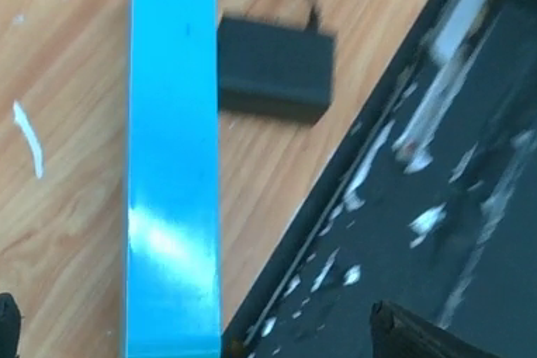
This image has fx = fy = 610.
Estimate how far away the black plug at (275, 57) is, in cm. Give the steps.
Actual span ≈ 3.7 cm
Endpoints: (270, 115), (278, 24)
Apparent span = sqrt((278 - 270)^2 + (115 - 24)^2) = 91 px
Depth = focal length * actual span / apparent span = 610 * 3.7 / 91 = 24.8 cm
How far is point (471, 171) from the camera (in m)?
0.275
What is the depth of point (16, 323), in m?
0.149
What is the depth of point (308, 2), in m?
0.282
